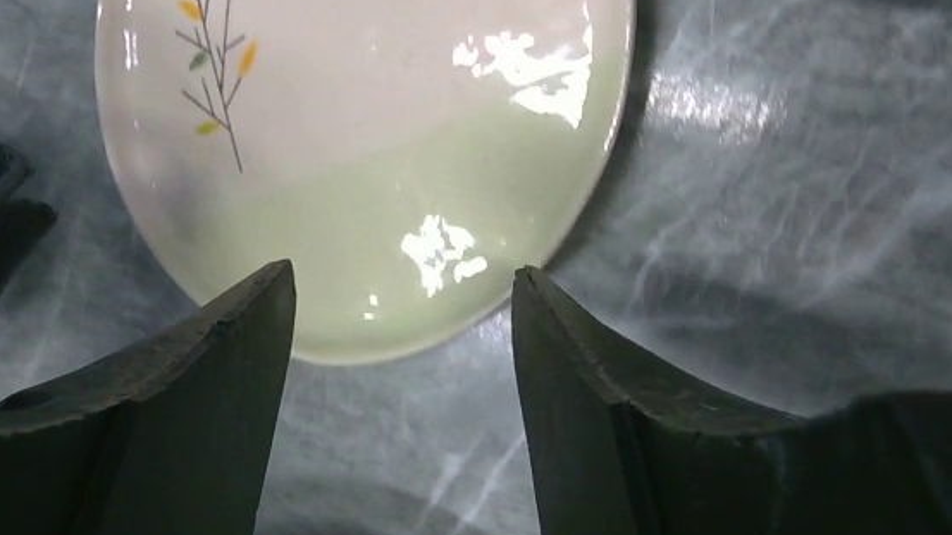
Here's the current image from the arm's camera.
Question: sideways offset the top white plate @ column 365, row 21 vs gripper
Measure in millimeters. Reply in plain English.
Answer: The lateral shift required before the jaws line up with the top white plate is 14 millimeters left.

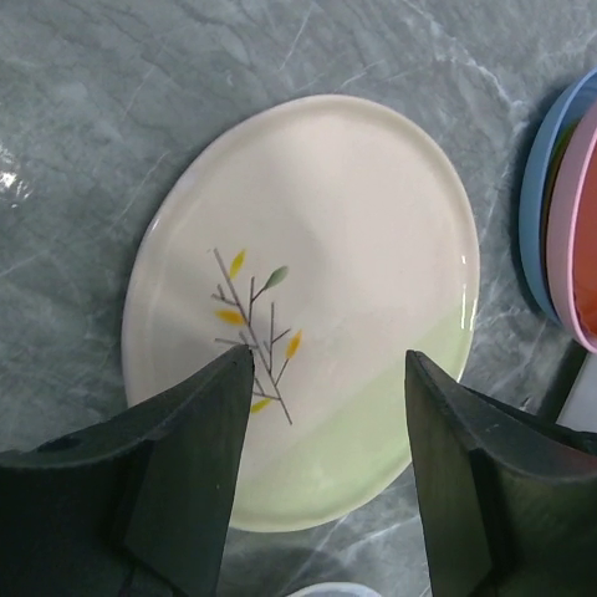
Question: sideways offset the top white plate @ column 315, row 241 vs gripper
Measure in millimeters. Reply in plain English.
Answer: The lateral shift required before the jaws line up with the top white plate is 10 millimeters left.

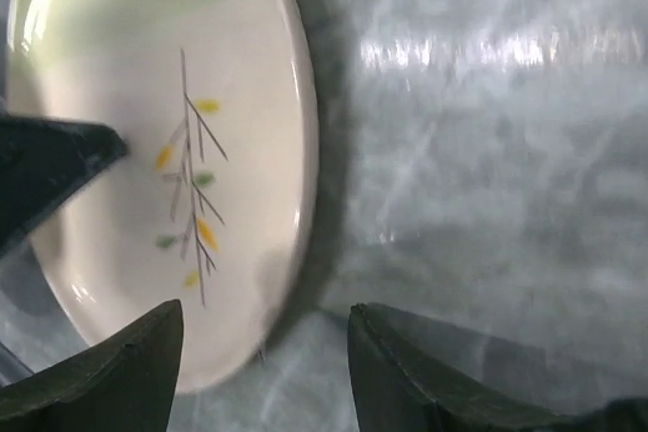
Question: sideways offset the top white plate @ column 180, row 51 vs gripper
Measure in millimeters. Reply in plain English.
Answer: The lateral shift required before the jaws line up with the top white plate @ column 180, row 51 is 32 millimeters left.

